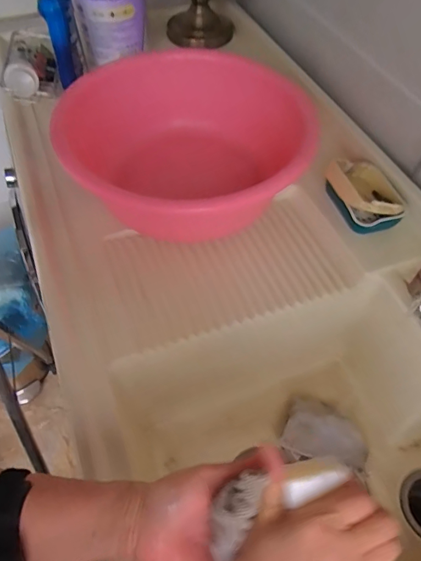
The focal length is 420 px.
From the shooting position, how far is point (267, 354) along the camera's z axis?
2.507ft

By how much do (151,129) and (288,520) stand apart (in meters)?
0.67

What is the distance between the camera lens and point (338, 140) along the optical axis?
2.608 ft

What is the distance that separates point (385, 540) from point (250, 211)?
1.300ft

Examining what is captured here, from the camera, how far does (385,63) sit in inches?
52.27

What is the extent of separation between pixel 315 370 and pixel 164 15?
1.01m

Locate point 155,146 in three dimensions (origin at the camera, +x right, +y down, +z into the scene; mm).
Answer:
(-101, -246, 777)

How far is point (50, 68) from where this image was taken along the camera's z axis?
2.982 ft

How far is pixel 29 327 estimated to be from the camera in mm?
1307

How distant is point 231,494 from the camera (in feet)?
1.04

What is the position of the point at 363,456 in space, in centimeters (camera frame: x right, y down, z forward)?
(25.0, 28.8, 68.9)

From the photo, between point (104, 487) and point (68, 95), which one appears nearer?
point (104, 487)

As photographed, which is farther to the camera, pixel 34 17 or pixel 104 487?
pixel 34 17

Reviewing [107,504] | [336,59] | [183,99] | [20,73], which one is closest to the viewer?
[107,504]

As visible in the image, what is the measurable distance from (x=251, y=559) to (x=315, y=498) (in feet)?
0.20

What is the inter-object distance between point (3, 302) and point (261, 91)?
2.909ft

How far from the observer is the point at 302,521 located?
0.985 feet

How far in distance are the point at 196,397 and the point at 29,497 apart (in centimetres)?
42.3

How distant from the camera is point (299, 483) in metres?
0.32

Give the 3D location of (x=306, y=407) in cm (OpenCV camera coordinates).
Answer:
(16.3, 21.5, 71.8)

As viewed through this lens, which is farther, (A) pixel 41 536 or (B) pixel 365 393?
(B) pixel 365 393

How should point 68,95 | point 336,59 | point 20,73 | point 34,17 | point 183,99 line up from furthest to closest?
point 336,59 > point 34,17 > point 20,73 > point 183,99 > point 68,95

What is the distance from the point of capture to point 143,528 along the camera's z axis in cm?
33.2
